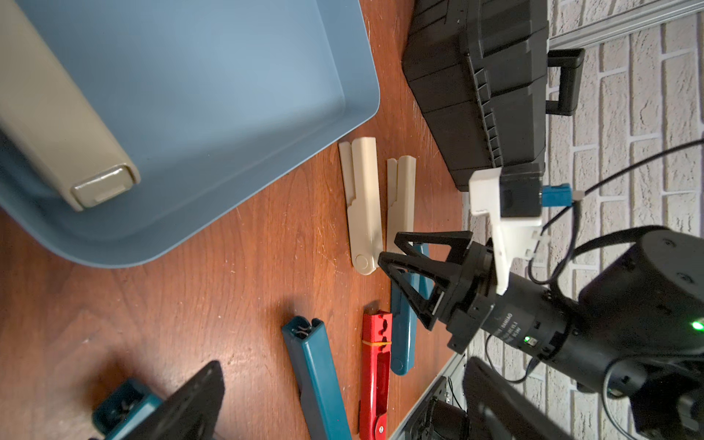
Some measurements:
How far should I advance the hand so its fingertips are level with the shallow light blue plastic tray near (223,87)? 5.3 inches
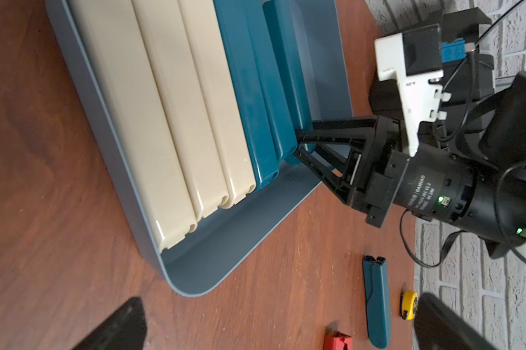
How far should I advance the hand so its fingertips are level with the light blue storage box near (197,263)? 2.7 inches
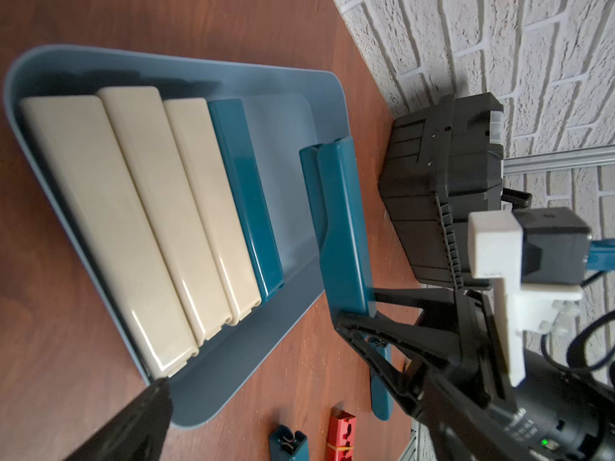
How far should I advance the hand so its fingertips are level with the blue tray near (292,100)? 9.8 inches
